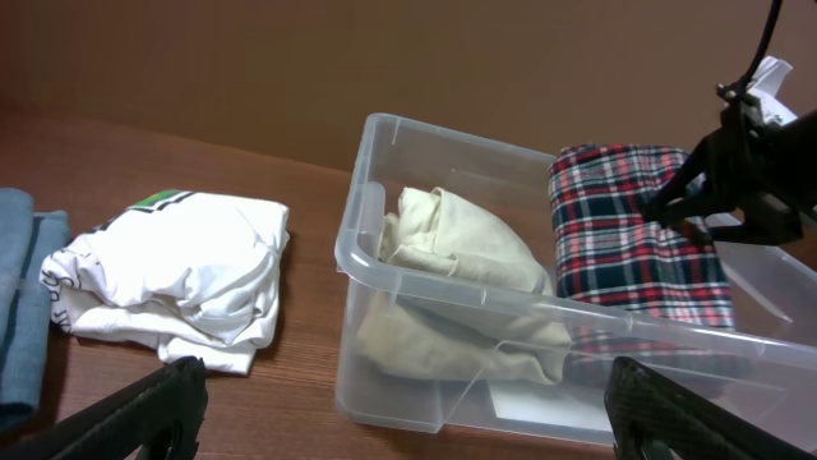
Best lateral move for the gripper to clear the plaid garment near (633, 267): left.
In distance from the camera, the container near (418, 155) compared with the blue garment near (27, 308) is farther.
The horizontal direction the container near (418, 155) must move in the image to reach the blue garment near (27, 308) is left.
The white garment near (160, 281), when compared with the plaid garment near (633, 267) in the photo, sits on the left.
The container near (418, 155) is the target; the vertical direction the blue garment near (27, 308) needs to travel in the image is up.
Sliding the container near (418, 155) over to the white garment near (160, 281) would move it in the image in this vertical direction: down.
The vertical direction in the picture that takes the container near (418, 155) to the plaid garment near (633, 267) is down.
